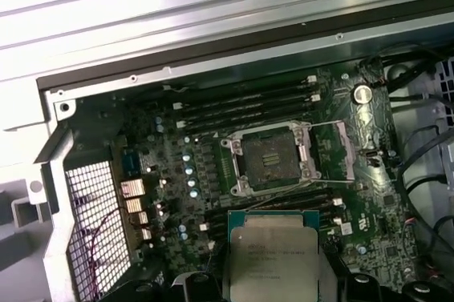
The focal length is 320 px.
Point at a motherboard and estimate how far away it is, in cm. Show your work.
Position in the image: (298, 140)
Endpoints: (126, 205), (393, 173)
Apparent size = sqrt((393 - 126)^2 + (205 - 173)^2) = 269 px
True size ≈ 29.3 cm
Distance from the camera = focal length * true size / apparent size = 320 * 29.3 / 269 = 34.9 cm
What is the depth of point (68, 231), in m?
0.221
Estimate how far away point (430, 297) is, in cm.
10.1
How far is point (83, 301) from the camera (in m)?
0.221
